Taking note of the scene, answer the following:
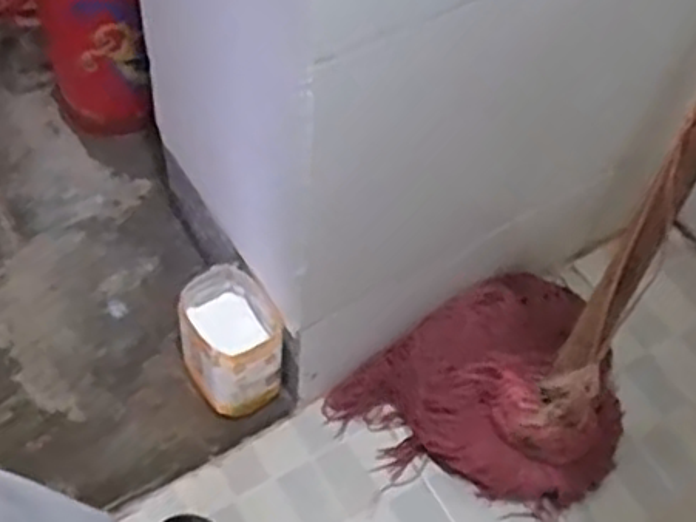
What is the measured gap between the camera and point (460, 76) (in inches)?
27.27

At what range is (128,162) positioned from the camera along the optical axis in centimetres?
116.3

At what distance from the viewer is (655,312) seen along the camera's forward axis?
1003 mm

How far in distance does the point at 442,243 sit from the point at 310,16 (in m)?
0.354

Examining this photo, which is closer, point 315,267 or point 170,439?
point 315,267

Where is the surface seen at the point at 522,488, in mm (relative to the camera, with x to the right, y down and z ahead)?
(162, 212, 885)

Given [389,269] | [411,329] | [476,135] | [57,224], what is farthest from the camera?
[57,224]

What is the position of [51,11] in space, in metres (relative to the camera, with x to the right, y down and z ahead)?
(-0.314, -0.264, 1.002)

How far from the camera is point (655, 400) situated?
98.2 cm

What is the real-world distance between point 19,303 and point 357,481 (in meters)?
0.416

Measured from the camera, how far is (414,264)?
87.7 centimetres

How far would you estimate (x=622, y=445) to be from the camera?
97.0 centimetres

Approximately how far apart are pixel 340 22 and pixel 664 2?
347 mm

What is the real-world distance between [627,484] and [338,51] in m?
0.579

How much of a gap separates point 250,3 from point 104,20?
392 mm

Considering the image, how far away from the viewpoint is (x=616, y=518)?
0.939 metres

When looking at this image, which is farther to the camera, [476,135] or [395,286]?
[395,286]

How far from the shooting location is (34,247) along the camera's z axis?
1075 millimetres

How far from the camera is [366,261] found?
2.682ft

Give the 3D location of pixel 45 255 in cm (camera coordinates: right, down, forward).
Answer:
(-34.3, -0.6, 107.2)

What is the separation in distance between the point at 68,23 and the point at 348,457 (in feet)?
1.798

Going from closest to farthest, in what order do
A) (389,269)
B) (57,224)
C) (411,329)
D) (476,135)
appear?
(476,135)
(389,269)
(411,329)
(57,224)
